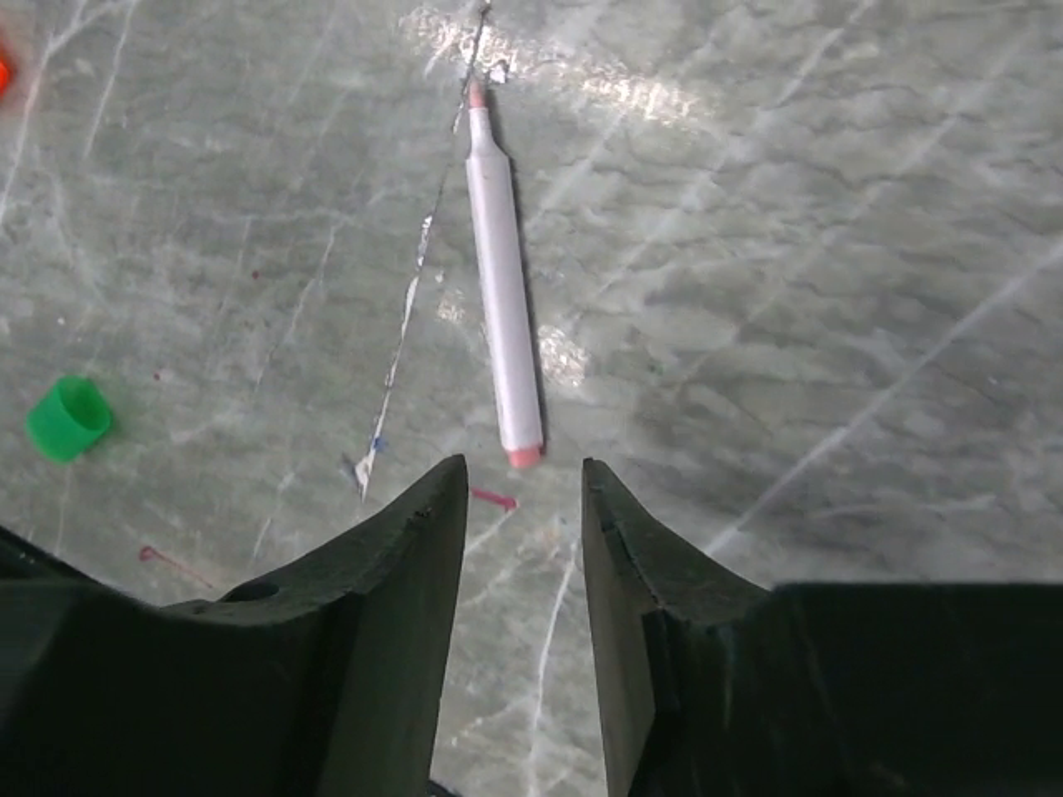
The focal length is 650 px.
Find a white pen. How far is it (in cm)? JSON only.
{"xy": [489, 165], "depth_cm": 18.7}
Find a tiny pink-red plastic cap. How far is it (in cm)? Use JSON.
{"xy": [522, 457], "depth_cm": 20.7}
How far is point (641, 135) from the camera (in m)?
0.177
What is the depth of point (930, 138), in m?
0.156
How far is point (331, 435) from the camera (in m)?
0.234
